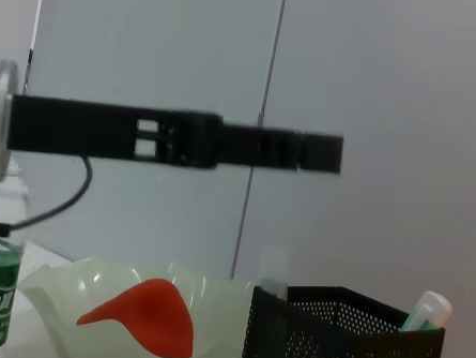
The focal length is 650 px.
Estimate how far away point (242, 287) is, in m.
0.572
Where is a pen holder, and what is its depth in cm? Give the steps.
Location: (339, 348)
Opposite edges: (245, 338), (443, 338)
Apparent span = 443 - 245 = 198 px
Physical span ≈ 9.9 cm
Depth = focal length * physical span / apparent span = 650 * 9.9 / 198 = 32.5 cm
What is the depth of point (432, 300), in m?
0.334
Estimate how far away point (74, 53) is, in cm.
82.5
